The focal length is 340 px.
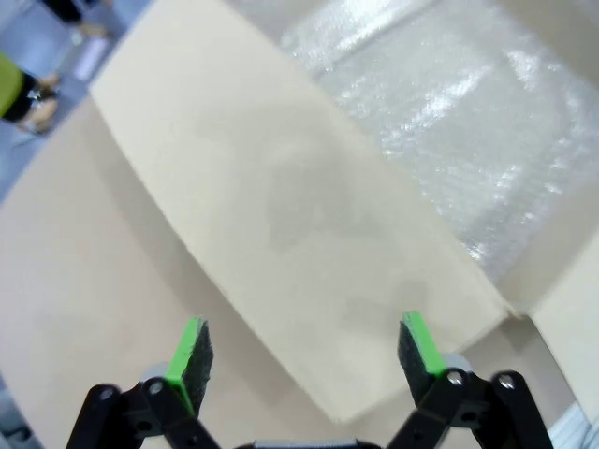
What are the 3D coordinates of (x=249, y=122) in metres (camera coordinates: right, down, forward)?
(-0.030, -0.064, 0.194)

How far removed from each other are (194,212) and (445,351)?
172mm

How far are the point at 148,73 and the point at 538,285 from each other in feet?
0.974

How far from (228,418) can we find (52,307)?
0.223m

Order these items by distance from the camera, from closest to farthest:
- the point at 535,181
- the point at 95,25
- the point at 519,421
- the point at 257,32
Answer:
the point at 519,421 → the point at 257,32 → the point at 535,181 → the point at 95,25

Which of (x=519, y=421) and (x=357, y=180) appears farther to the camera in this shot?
(x=357, y=180)

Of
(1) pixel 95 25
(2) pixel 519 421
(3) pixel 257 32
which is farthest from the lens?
(1) pixel 95 25

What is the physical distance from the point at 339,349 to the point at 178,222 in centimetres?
12.9

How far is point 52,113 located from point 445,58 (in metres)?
1.759

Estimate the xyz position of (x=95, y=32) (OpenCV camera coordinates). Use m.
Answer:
(-1.073, -1.044, 1.343)

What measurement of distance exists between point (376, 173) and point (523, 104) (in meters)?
0.209

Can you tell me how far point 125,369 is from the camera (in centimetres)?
27.8

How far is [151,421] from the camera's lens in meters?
0.088

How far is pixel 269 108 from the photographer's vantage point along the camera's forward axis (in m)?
0.190

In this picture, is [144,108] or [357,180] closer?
[357,180]

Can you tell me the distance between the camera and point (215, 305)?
276 millimetres

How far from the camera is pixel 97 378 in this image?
0.919 feet

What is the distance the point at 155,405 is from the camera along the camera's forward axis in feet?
0.275

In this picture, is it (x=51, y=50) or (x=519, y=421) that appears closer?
(x=519, y=421)

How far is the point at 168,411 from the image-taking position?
0.082 metres

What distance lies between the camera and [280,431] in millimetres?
259

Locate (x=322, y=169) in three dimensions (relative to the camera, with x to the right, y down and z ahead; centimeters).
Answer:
(1.3, -3.3, 18.3)

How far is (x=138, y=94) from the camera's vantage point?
21.9cm
